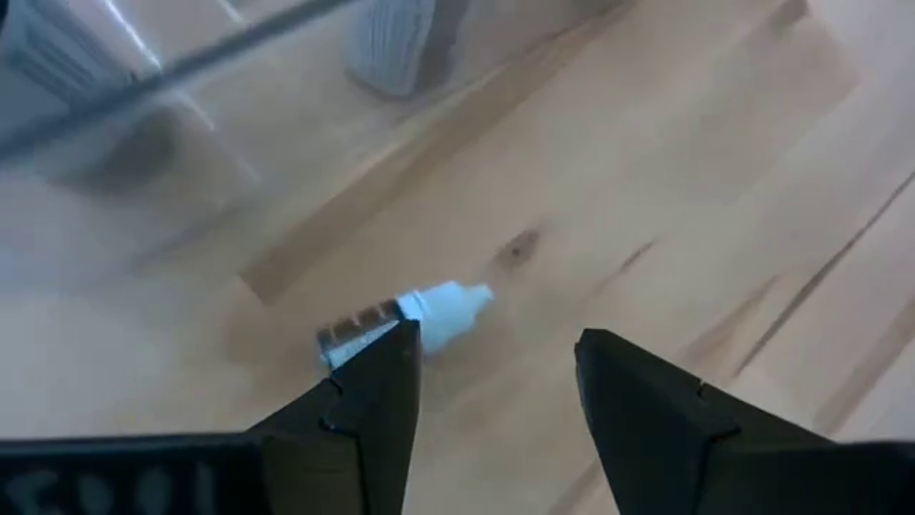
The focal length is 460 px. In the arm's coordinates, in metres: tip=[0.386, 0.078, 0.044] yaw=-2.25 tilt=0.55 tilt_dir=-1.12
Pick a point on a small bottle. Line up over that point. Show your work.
Small bottle: pixel (443, 306)
Where the gripper would land: (467, 340)
Error right in the picture ≈ -0.008 m
Error up in the picture ≈ 0.010 m
Picture right, in the arm's axes = (cos(yaw), sin(yaw)) = (cos(-2.25), sin(-2.25)) = (-0.628, -0.778)
Picture up, in the arm's axes = (-sin(yaw), cos(yaw)) = (0.778, -0.628)
Move = error right × picture right + error up × picture up = -0.008 × (-0.628, -0.778) + 0.010 × (0.778, -0.628) = (0.013, 0.000) m
Target = tip + move = (0.386, 0.078) + (0.013, 0.000) = (0.399, 0.078) m
Length of the move = √(0.013² + 0.000²) = 0.013 m
Lined up before moving (within 0.02 m)? 0.013 < 0.02, so yes
